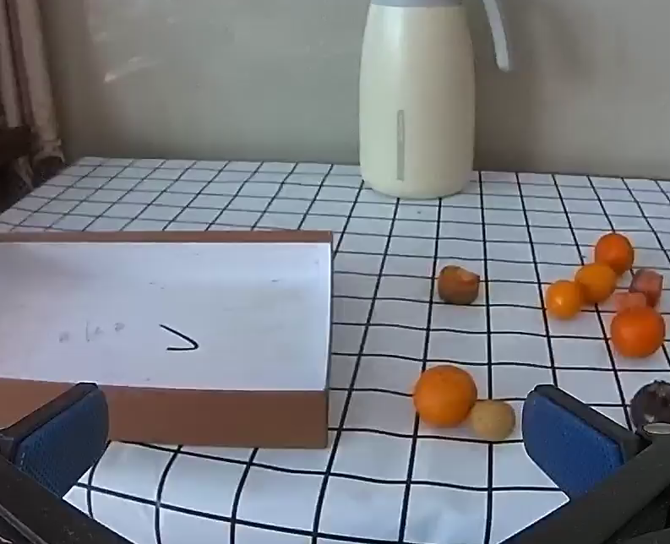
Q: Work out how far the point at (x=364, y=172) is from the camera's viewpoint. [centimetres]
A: The camera is 73.6 centimetres from the point at (x=364, y=172).
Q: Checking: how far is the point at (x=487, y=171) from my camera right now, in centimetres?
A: Close to 81.6 centimetres.
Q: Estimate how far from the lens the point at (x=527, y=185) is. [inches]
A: That's 29.3 inches.
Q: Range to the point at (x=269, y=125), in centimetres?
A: The point at (x=269, y=125) sits about 84.8 centimetres away.
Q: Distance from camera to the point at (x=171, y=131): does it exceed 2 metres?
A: No.
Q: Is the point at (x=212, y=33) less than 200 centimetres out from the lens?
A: Yes.
